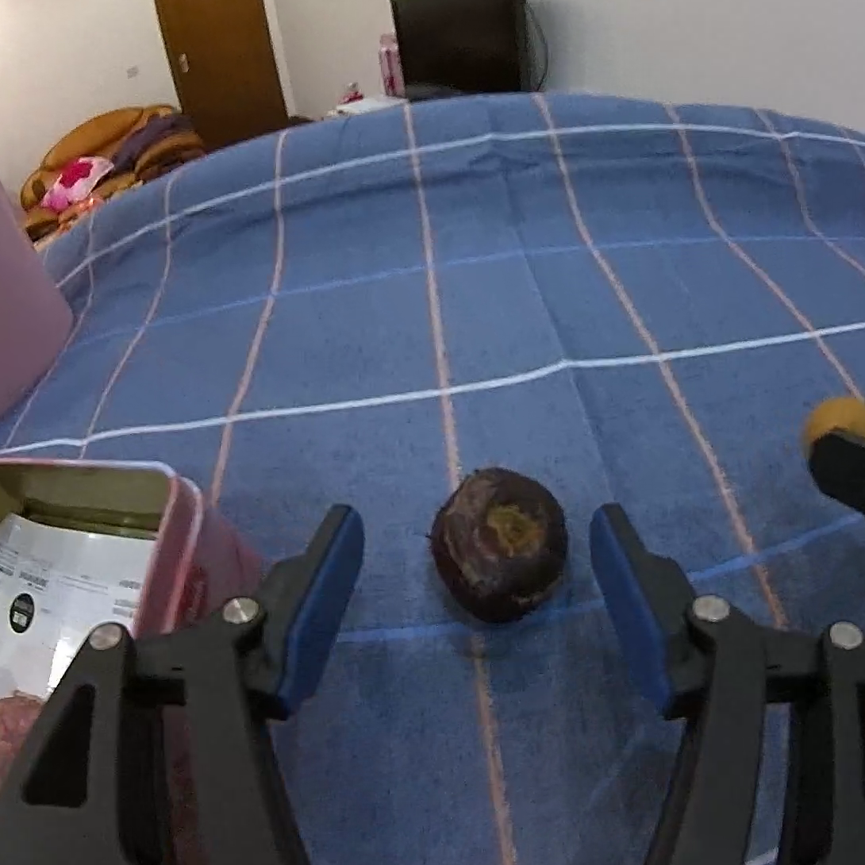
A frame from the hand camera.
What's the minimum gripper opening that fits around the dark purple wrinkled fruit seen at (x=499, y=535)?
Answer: 3.7 centimeters
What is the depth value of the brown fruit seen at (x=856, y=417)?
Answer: 10.4 centimeters
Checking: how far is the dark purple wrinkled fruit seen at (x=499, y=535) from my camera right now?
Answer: 11.8 centimeters
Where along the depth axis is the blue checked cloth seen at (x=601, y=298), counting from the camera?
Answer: 22.0 centimeters
